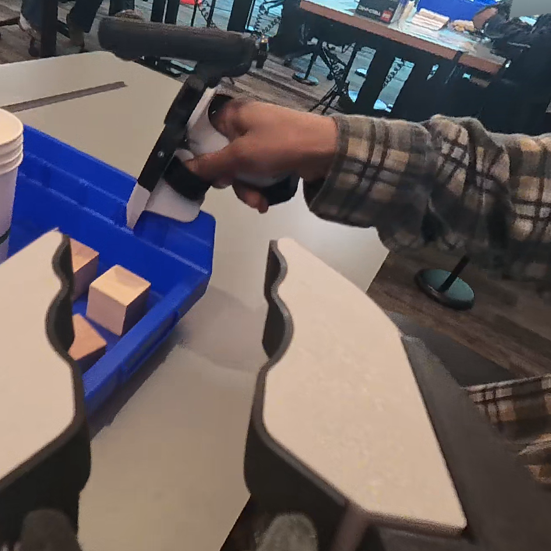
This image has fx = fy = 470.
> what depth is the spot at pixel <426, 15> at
The camera is 2250 mm from the spot at pixel <426, 15>.
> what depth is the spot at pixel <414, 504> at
The camera is 68 mm from the spot at pixel <414, 504>.
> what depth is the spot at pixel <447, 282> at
The camera is 2138 mm from the spot at pixel <447, 282>.
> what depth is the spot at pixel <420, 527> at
The camera is 66 mm from the spot at pixel <420, 527>.
